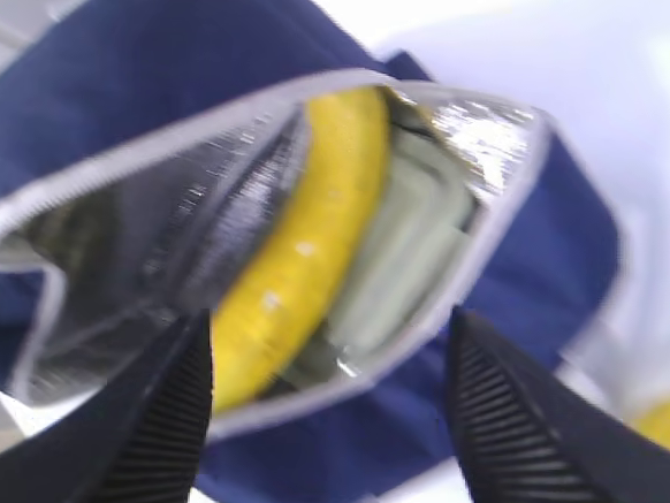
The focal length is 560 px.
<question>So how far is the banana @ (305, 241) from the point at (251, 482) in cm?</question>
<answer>approx. 10.9 cm</answer>
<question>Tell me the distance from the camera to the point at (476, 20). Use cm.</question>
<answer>approx. 36.1 cm</answer>
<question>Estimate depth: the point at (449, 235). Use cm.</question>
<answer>approx. 26.1 cm</answer>
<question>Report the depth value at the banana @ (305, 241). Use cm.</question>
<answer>approx. 26.4 cm</answer>
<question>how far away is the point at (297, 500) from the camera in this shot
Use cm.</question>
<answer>approx. 25.3 cm</answer>
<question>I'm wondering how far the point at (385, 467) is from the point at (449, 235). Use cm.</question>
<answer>approx. 10.6 cm</answer>
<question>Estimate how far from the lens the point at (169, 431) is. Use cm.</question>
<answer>approx. 9.4 cm</answer>
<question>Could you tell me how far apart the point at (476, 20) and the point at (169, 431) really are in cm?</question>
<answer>approx. 34.1 cm</answer>
